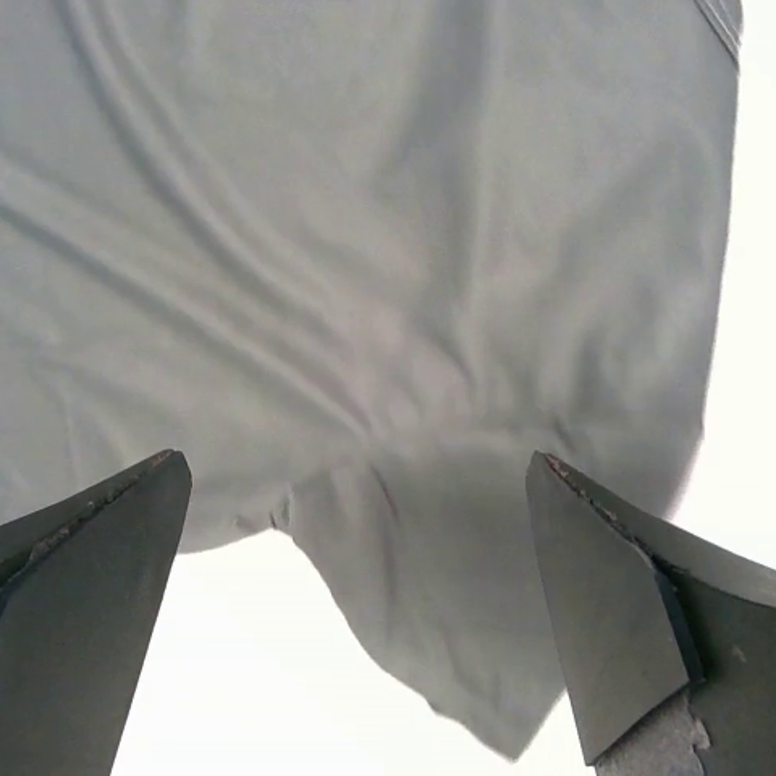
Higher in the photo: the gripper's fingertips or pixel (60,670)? the gripper's fingertips
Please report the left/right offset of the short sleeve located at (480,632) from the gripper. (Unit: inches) 1.9 in right
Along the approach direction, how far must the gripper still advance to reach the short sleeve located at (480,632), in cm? roughly 1.2 cm
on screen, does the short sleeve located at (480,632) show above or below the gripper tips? below
